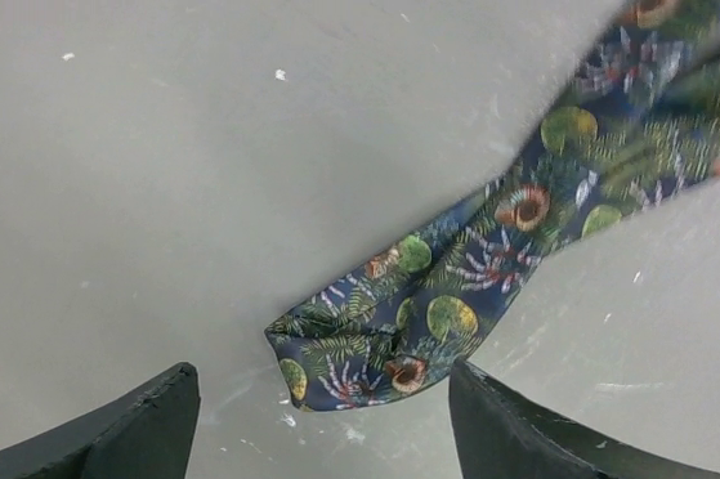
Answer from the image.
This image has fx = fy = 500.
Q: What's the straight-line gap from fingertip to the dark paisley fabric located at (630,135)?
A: 6.2 inches
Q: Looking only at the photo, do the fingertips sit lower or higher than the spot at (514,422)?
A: higher
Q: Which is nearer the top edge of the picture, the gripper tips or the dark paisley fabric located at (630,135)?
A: the dark paisley fabric located at (630,135)
